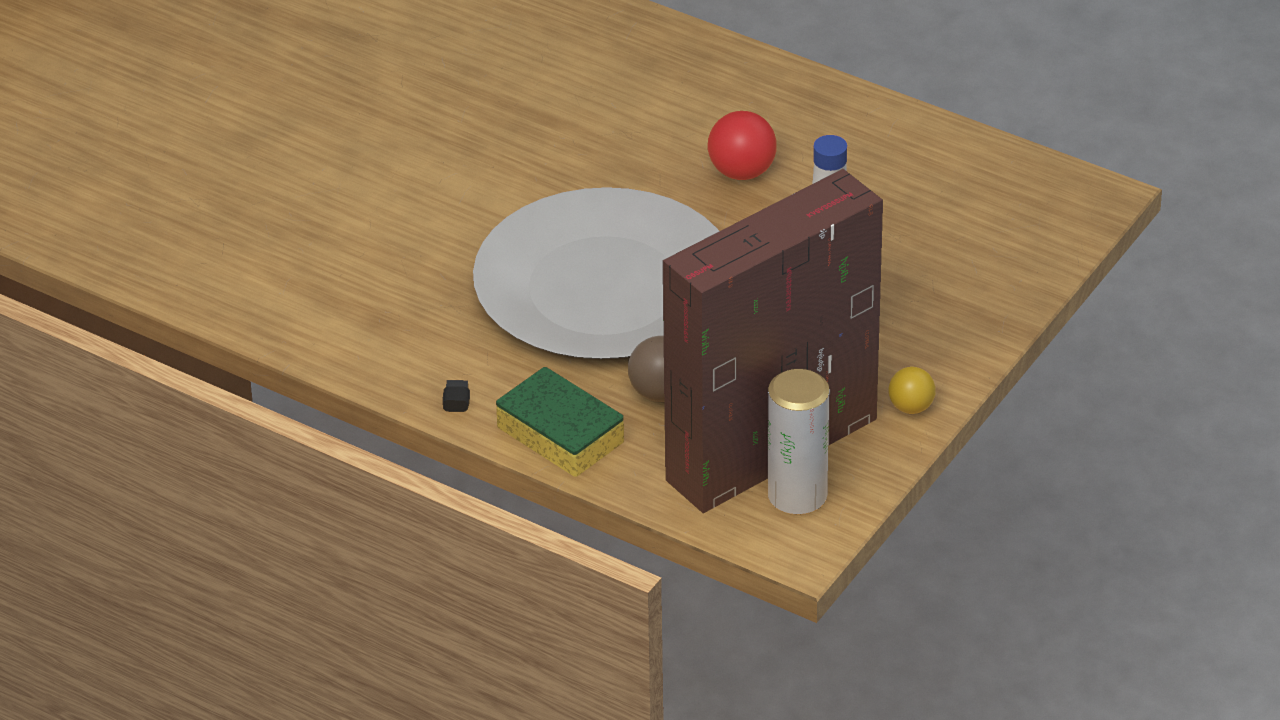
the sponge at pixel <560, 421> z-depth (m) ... 4.0
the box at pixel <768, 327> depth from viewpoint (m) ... 3.9
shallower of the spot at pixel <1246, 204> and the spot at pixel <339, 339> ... spot at pixel <339, 339>
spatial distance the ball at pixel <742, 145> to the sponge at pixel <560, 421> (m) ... 0.4
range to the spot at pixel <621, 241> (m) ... 4.2
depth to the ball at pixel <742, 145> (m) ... 4.3
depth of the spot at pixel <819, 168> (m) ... 4.0
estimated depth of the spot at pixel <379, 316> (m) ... 4.2
